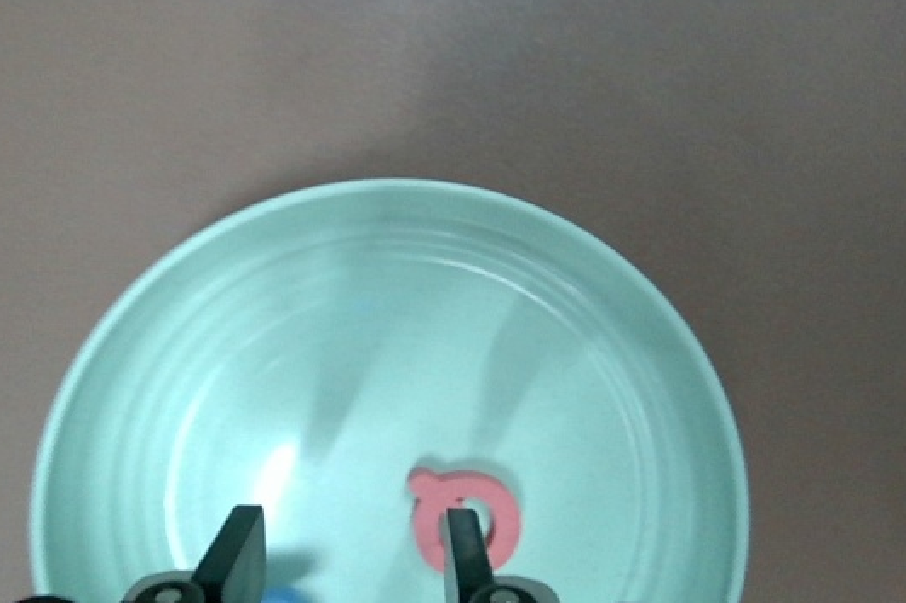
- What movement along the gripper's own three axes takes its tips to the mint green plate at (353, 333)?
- Left by 0.3 centimeters, then up by 5.3 centimeters, then forward by 4.2 centimeters
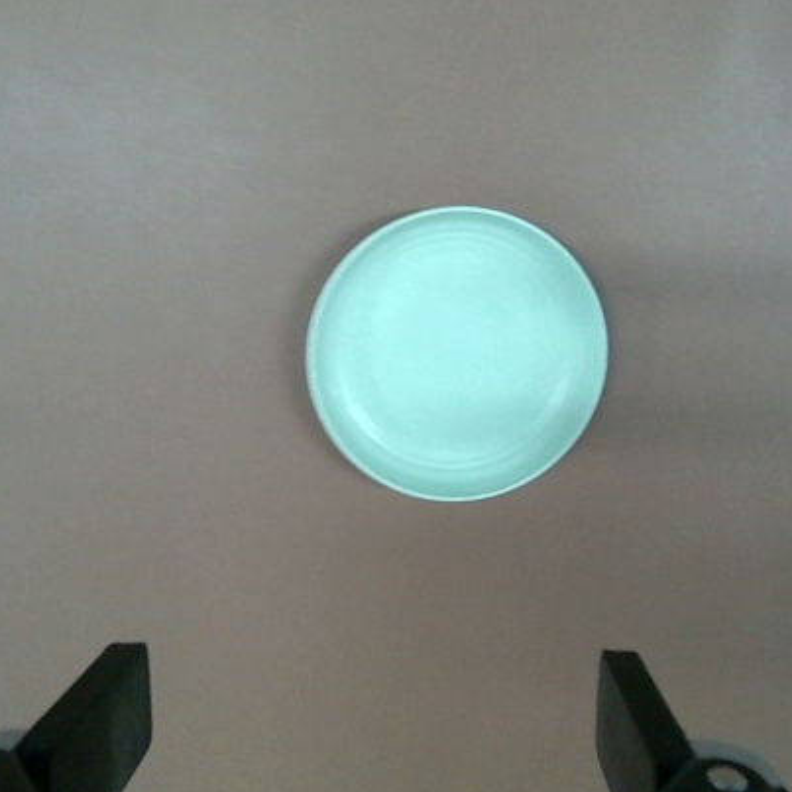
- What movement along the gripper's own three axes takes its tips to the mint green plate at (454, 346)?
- Right by 3.1 centimeters, then up by 6.6 centimeters, then forward by 37.4 centimeters
